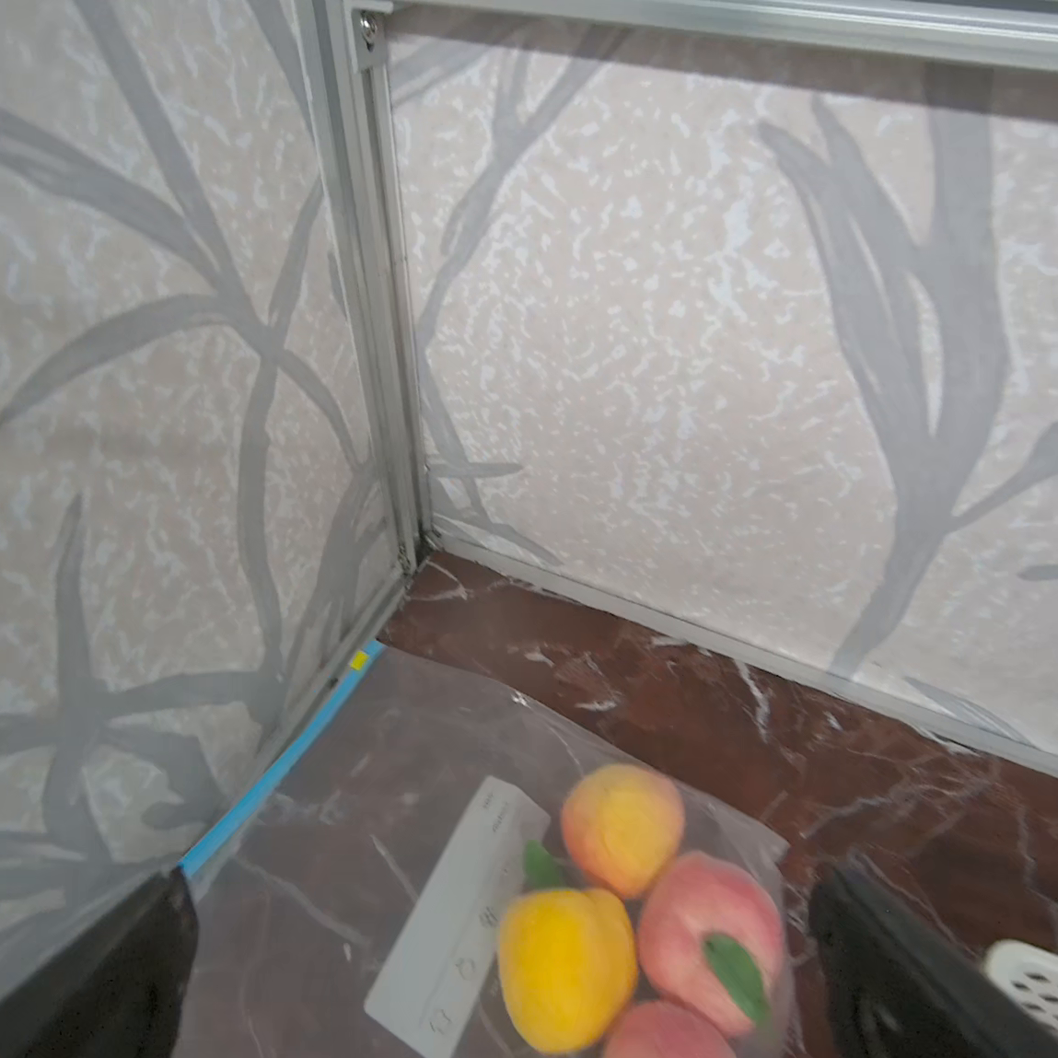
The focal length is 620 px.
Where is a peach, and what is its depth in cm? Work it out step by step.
Pixel: (621, 808)
Opposite edges: (590, 879), (650, 771)
Apparent span = sqrt((650 - 590)**2 + (879 - 771)**2) = 124 px
True span ~ 6.7 cm
Distance from the camera = focal length * true span / apparent span = 620 * 6.7 / 124 = 33.5 cm
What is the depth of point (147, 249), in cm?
29.1
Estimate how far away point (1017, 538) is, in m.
0.384
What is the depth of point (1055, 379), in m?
0.324
